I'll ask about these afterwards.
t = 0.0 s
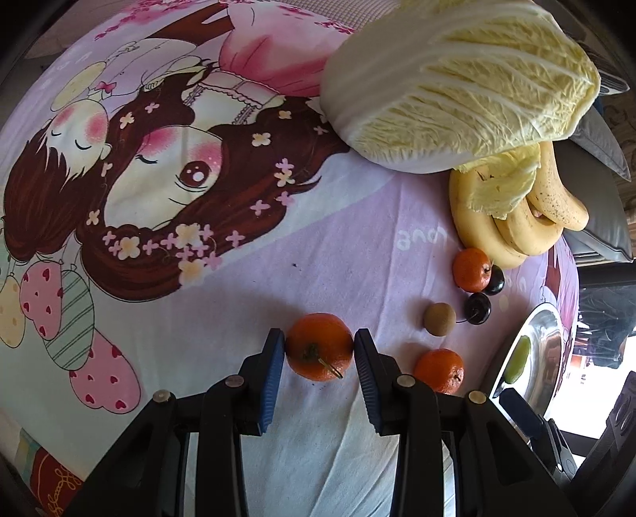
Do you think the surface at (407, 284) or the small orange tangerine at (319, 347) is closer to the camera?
The small orange tangerine at (319, 347)
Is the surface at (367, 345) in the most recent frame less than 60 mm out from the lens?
No
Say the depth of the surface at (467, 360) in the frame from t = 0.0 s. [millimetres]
About 183 mm
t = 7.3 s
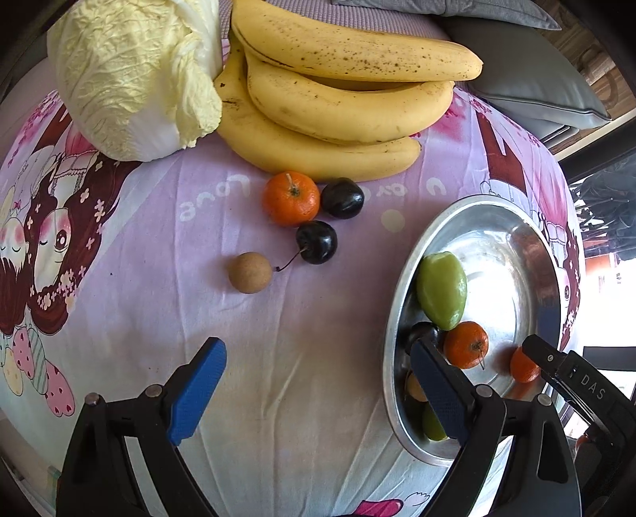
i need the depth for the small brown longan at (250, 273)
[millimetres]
About 139 mm
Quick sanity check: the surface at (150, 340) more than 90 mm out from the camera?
Yes
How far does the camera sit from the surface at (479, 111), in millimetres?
About 219 mm
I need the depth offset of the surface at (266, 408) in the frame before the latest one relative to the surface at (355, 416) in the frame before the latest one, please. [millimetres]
About -77 mm
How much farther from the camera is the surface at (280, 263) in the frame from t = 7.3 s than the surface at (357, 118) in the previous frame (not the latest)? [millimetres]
43 mm
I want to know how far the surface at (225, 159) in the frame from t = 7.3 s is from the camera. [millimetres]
About 159 mm
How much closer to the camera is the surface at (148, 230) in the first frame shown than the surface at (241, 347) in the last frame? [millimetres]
27 mm
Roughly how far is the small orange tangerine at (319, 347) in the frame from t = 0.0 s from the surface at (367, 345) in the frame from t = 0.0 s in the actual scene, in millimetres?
About 24 mm
